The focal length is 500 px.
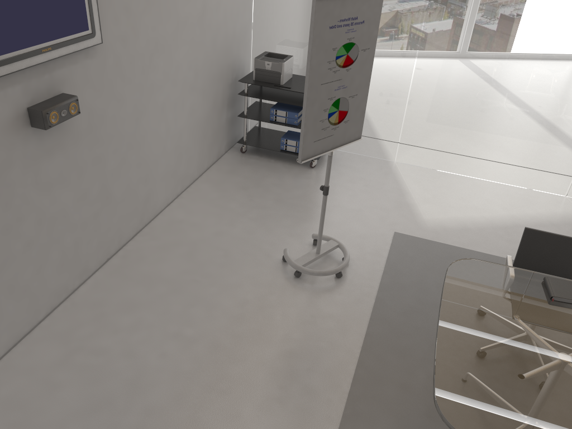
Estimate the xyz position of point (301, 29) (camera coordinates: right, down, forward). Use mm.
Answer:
(176, -2044, 5468)

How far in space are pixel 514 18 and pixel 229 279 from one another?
3666 millimetres

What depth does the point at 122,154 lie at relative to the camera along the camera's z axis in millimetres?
3829

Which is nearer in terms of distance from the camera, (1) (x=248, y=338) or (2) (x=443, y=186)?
(1) (x=248, y=338)

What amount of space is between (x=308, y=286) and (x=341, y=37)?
185cm

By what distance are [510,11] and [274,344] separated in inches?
152

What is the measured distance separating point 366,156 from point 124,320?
357 centimetres

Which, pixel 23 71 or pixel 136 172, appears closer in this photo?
pixel 23 71

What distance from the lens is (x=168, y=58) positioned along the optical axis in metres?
4.15

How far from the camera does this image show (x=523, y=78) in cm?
499

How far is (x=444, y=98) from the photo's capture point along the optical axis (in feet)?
17.5

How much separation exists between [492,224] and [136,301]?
3377 mm

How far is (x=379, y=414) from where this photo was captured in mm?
2928

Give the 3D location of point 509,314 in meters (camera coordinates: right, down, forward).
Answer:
(1.20, 0.54, 2.67)

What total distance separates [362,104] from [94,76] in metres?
1.86

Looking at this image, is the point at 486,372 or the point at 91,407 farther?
the point at 91,407

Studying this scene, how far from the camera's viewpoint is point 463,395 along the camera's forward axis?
2.20 metres

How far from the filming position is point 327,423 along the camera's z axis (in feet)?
9.37

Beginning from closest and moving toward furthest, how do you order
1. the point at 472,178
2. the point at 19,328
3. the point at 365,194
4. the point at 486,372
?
1. the point at 486,372
2. the point at 19,328
3. the point at 365,194
4. the point at 472,178

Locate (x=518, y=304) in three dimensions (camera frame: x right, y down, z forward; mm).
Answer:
(1292, 498, 2751)

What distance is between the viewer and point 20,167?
9.48ft

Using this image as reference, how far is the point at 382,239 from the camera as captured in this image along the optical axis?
4476 millimetres

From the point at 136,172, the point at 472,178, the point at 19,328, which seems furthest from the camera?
the point at 472,178
